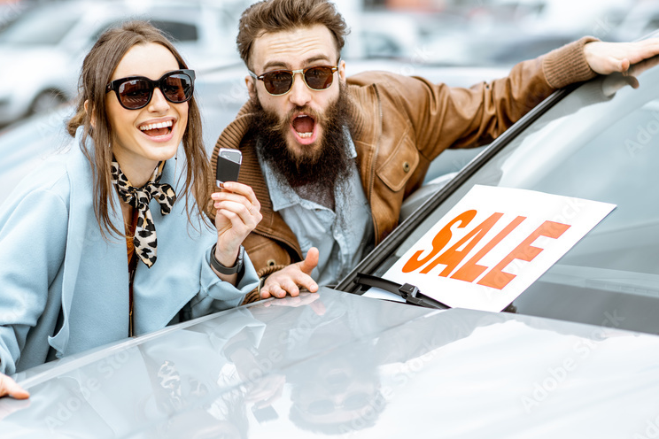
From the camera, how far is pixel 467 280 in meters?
2.07

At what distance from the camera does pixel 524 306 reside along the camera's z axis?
1.94 meters

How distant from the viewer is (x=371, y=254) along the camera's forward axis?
235 cm

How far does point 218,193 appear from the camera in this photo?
2208 millimetres

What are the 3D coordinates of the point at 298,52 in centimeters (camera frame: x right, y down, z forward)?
(-10, -53, 287)

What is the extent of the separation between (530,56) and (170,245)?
1195cm

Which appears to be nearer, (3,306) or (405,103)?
(3,306)

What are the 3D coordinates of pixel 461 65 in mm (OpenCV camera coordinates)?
(582, -679, 3969)

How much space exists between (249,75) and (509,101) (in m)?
0.88

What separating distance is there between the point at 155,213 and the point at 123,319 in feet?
1.00

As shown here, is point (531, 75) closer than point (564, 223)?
No

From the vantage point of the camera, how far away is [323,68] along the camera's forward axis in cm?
281

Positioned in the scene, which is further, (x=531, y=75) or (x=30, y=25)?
(x=30, y=25)

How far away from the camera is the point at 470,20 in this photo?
22384 mm

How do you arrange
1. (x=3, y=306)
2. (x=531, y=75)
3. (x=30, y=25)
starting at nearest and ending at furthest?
1. (x=3, y=306)
2. (x=531, y=75)
3. (x=30, y=25)

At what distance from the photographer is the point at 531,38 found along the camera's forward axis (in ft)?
48.1

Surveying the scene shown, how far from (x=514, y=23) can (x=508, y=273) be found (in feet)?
63.7

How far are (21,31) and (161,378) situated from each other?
13.5m

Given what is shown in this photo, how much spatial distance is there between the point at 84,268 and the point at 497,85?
62.7 inches

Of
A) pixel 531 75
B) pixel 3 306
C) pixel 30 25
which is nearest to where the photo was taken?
pixel 3 306

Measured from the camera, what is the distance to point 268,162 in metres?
2.91

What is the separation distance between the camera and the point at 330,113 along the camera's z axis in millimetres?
2900

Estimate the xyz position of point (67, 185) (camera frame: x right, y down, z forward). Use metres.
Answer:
(-0.63, -0.08, 2.14)
